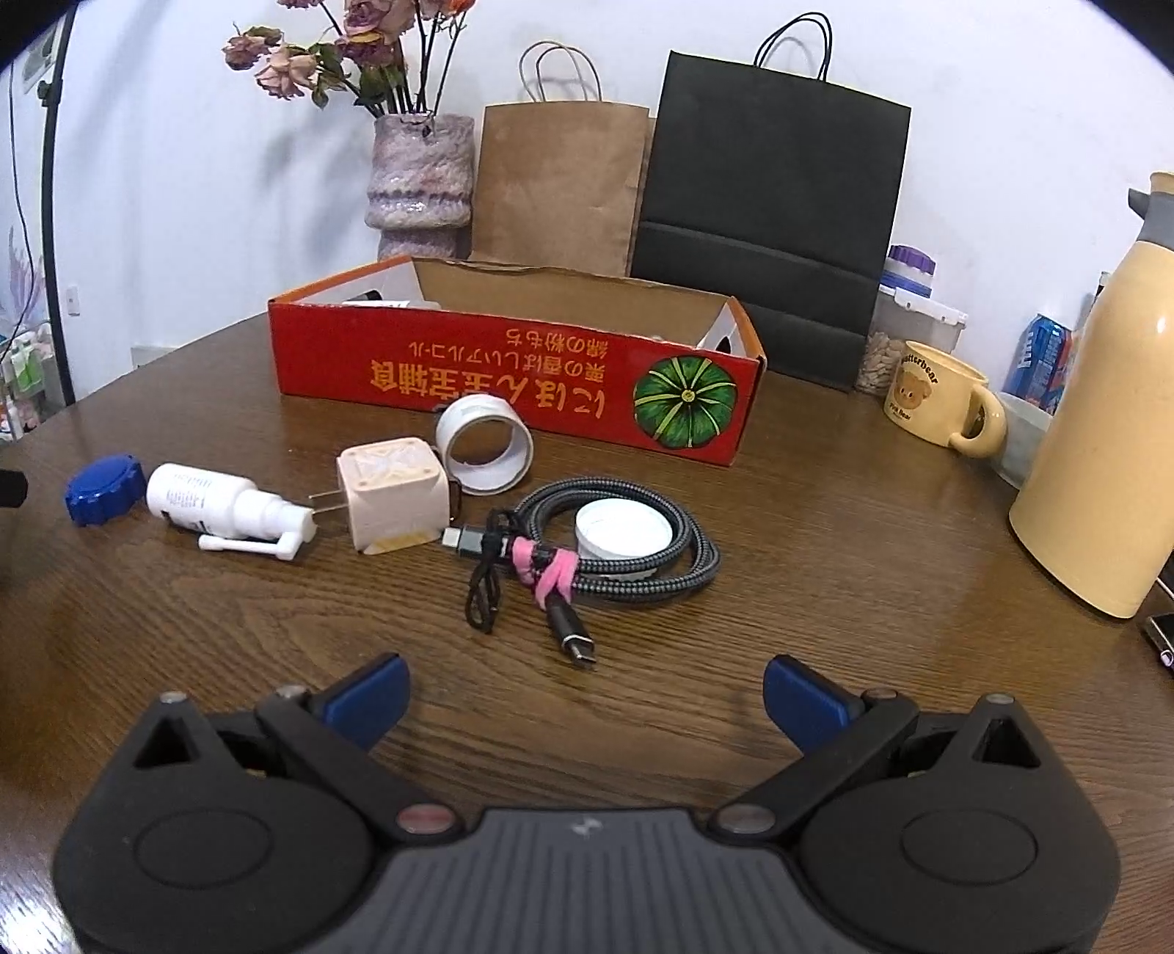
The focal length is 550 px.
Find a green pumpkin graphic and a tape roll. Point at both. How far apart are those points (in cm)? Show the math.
Green pumpkin graphic: at (687, 398), depth ≈ 29.7 cm
Tape roll: at (491, 478), depth ≈ 26.4 cm
Gap in the image plane ≈ 11.4 cm
Depth gap = 29.7 - 26.4 = 3.3 cm
Total distance = sqrt(gap in the image plane^2 + depth gap^2) = sqrt(11.4^2 + 3.3^2) = 11.9 cm
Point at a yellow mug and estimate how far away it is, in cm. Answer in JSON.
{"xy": [935, 398], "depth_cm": 41.0}
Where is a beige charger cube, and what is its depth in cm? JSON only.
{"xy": [393, 485], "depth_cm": 20.2}
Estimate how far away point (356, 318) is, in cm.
29.7
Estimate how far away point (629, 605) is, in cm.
21.1
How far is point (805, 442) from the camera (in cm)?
37.2
